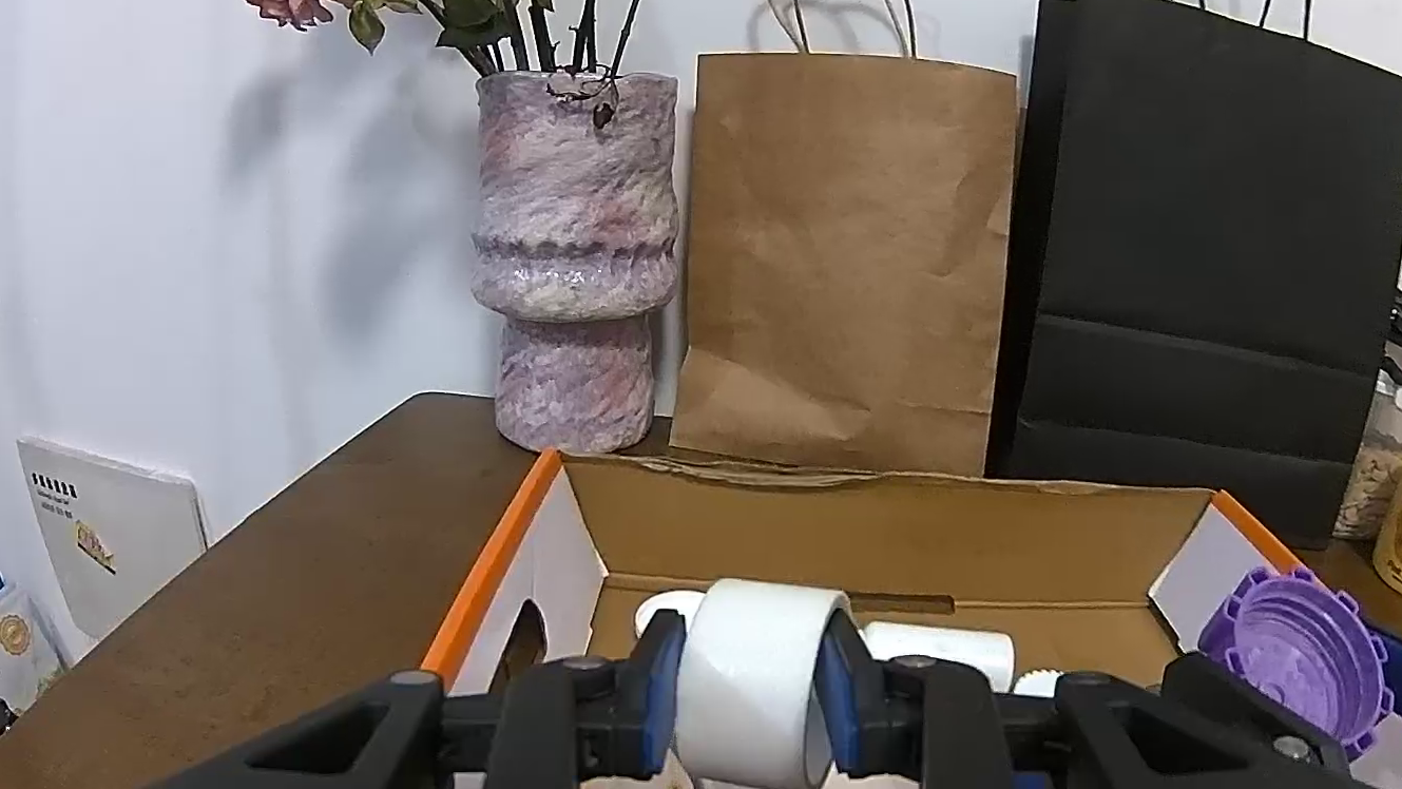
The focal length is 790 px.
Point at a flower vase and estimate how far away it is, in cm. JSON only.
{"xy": [578, 222], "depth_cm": 43.2}
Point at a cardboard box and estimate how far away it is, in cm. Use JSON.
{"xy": [1100, 578], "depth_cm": 37.1}
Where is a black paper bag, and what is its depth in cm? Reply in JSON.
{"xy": [1211, 184], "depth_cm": 38.8}
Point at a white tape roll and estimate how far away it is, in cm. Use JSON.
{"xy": [748, 716], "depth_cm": 11.8}
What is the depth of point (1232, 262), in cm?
40.0
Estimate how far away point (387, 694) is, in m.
0.088
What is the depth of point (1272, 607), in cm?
16.0
